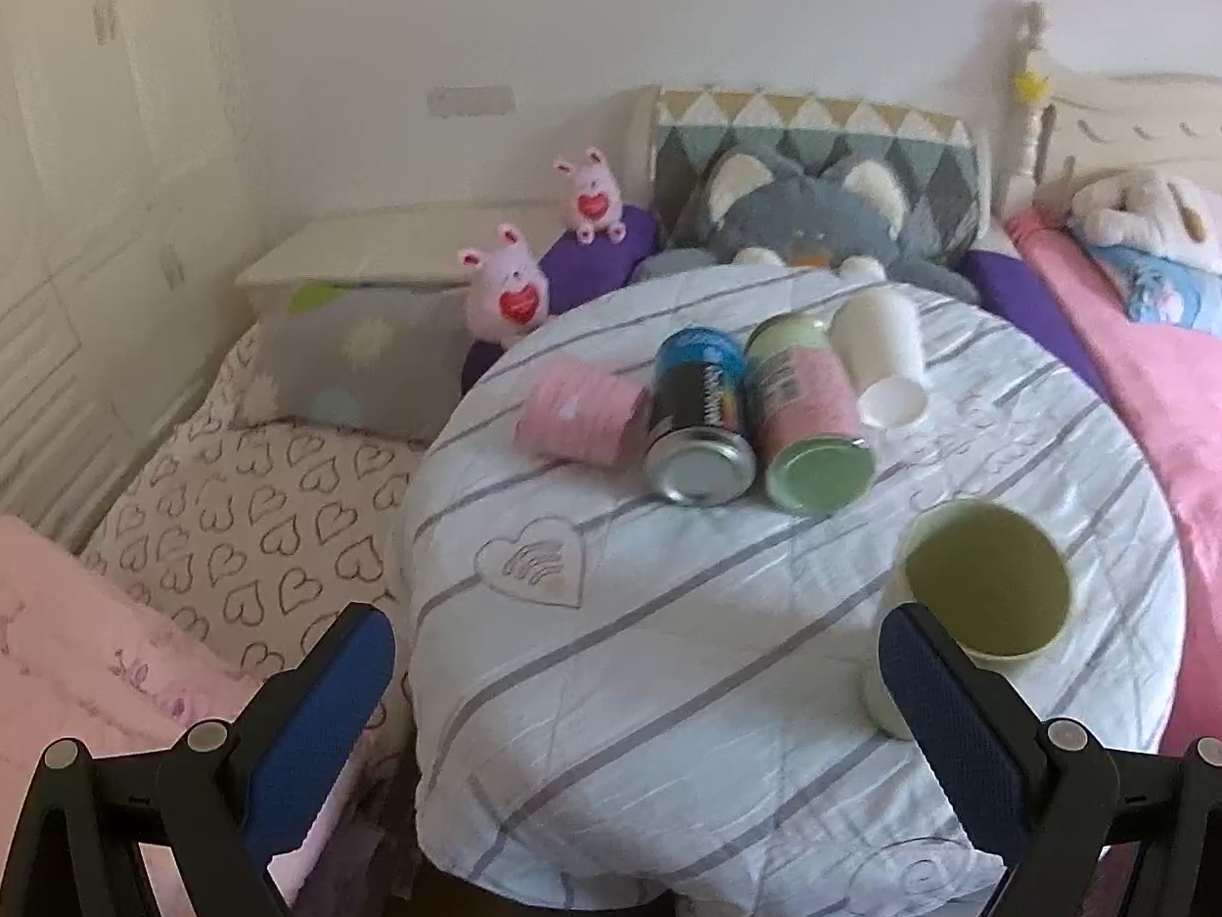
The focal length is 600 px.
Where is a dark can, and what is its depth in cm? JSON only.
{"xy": [701, 430], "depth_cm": 32.9}
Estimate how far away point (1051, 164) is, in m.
1.003
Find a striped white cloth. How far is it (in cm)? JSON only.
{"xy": [647, 674], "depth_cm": 28.1}
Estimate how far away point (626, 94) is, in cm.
121.8
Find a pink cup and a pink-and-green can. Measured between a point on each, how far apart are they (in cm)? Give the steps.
Pink cup: pixel (583, 415), depth ~ 36.4 cm
Pink-and-green can: pixel (813, 415), depth ~ 33.1 cm
Offset in the image plane ~ 13.2 cm
Depth offset = 36.4 - 33.1 = 3.3 cm
Total distance = sqrt(offset in the image plane**2 + depth offset**2) = sqrt(13.2**2 + 3.3**2) = 13.6 cm
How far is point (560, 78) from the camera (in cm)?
122.2
